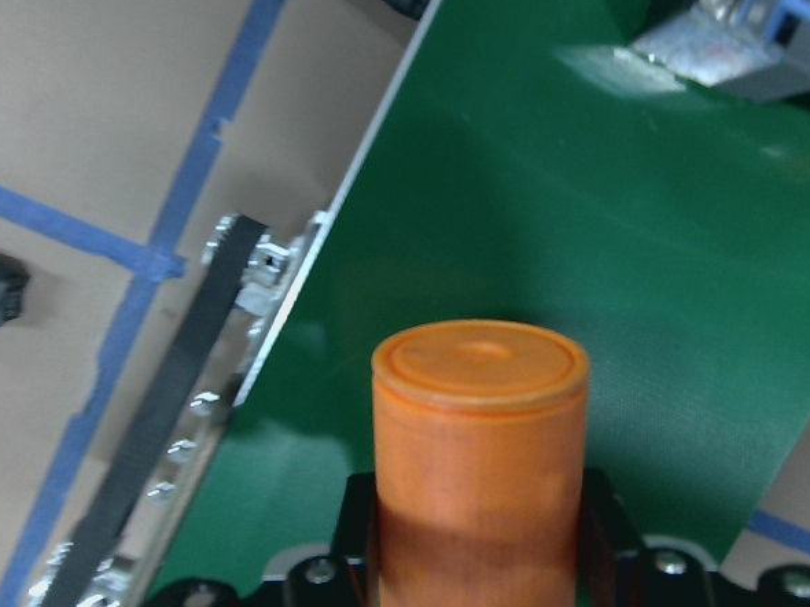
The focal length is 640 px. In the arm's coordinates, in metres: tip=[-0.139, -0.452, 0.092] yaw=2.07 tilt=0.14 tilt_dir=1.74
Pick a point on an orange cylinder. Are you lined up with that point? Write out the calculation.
Orange cylinder: at (479, 400)
Going straight down, the gripper lands at: (473, 508)
Gap right in the image: about -0.004 m
Gap up in the image: about 0.040 m
Image right, in the arm's axes = (cos(yaw), sin(yaw)) = (cos(2.07), sin(2.07)) = (-0.479, 0.878)
Image up, in the arm's axes = (-sin(yaw), cos(yaw)) = (-0.878, -0.479)
Move = gap right * image right + gap up * image up = -0.004 * (-0.479, 0.878) + 0.040 * (-0.878, -0.479) = (-0.033, -0.023) m
New position = tip + move = (-0.139, -0.452) + (-0.033, -0.023) = (-0.172, -0.475) m
Length of the move = sqrt((-0.033)^2 + (-0.023)^2) = 0.040 m
Lined up (within 0.02 m)? 0.040 >= 0.02, so no
